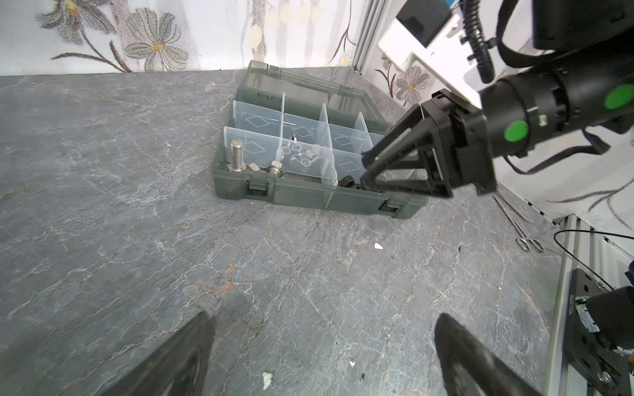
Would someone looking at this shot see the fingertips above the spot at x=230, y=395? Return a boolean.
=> true
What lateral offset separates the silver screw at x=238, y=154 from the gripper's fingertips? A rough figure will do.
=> left by 11 cm
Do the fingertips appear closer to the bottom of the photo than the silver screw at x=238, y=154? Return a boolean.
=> true
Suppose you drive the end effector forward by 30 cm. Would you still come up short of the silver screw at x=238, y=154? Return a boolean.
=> false
